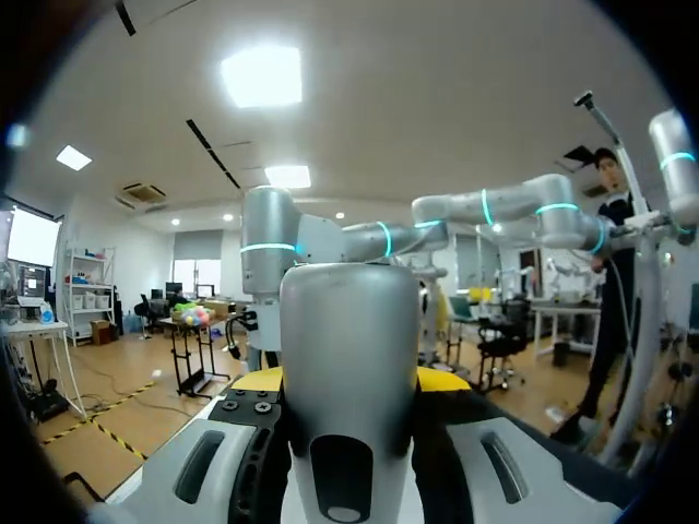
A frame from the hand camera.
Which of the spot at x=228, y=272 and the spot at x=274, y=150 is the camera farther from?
spot at x=228, y=272
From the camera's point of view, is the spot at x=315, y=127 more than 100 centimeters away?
Yep
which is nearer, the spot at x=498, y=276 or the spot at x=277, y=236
spot at x=277, y=236
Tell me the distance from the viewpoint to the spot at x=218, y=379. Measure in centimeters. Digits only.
209
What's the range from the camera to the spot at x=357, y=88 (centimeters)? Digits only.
150
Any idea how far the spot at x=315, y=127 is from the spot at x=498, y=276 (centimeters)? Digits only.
460
